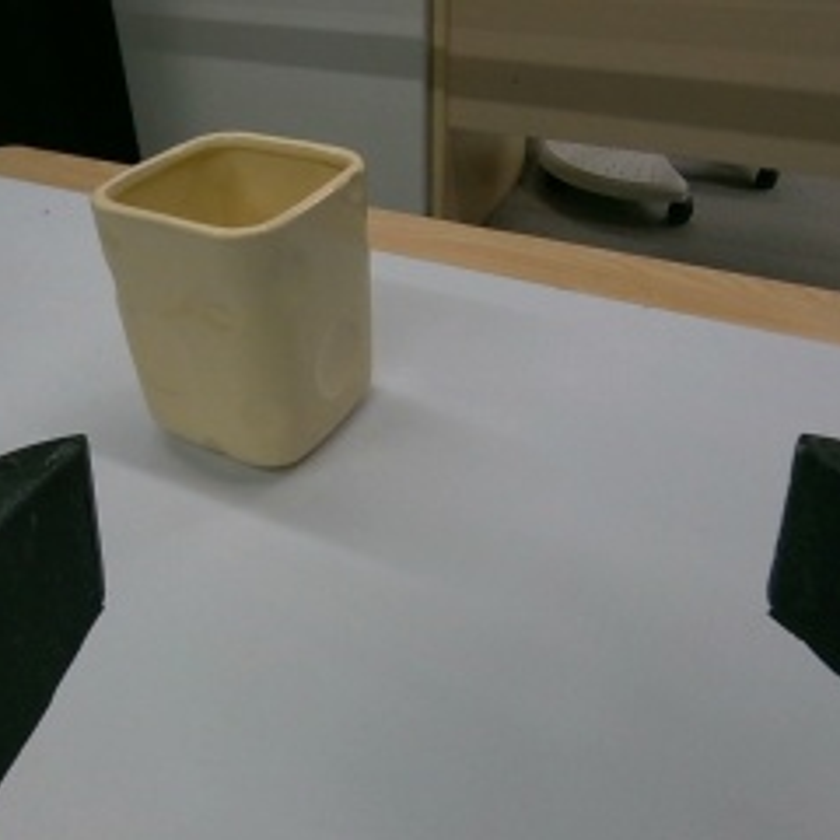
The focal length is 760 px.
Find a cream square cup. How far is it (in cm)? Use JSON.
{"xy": [257, 334], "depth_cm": 25.9}
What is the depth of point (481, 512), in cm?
28.7
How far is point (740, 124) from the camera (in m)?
1.231
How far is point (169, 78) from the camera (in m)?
1.648
